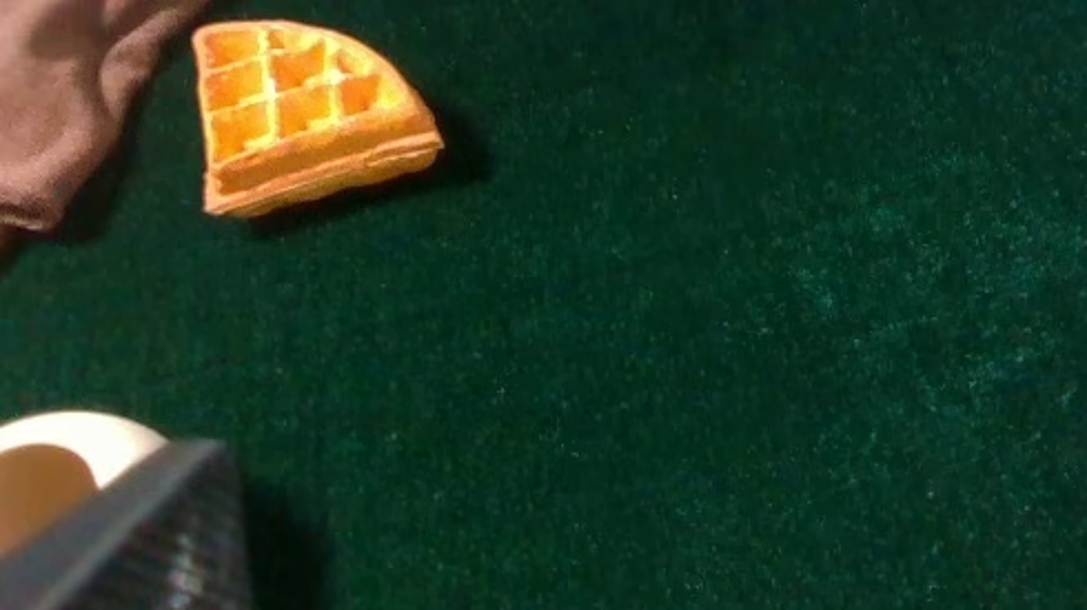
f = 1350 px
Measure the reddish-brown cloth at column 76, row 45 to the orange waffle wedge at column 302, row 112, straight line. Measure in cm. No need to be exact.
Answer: About 12 cm, straight-line.
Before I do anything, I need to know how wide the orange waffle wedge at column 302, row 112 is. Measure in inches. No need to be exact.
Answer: 3 in or so.
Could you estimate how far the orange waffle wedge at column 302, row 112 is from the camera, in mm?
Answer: That's 493 mm.
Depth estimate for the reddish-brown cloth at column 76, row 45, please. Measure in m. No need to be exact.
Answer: Approximately 0.54 m.
